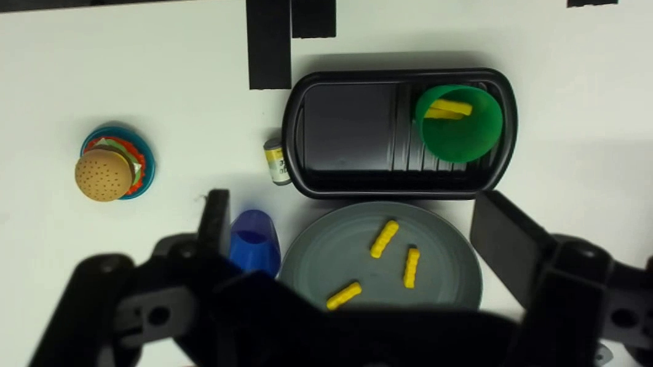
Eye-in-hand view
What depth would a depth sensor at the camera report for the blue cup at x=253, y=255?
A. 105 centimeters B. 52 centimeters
B

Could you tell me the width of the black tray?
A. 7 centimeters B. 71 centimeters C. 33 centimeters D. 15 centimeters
D

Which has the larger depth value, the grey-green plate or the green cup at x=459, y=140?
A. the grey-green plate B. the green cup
A

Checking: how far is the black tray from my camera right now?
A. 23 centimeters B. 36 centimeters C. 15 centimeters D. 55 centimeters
D

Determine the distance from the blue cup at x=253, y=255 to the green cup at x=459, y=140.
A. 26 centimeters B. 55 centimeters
A

